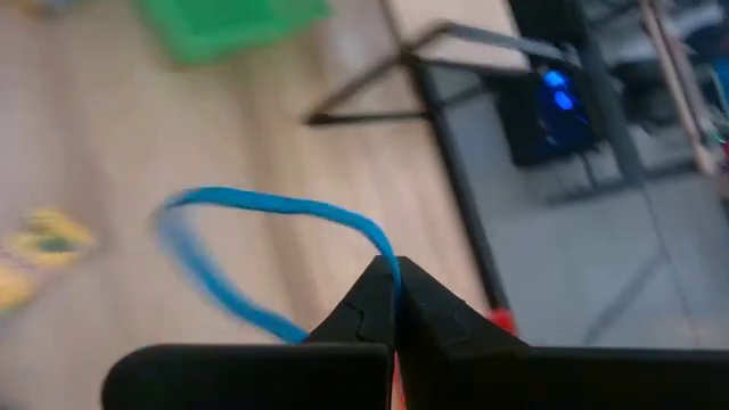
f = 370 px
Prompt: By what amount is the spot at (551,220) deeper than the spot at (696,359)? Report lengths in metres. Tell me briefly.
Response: 2.35 m.

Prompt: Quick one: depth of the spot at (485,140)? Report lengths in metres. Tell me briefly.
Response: I'd estimate 2.12 m.

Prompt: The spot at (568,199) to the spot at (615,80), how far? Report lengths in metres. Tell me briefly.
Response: Somewhere around 0.81 m.

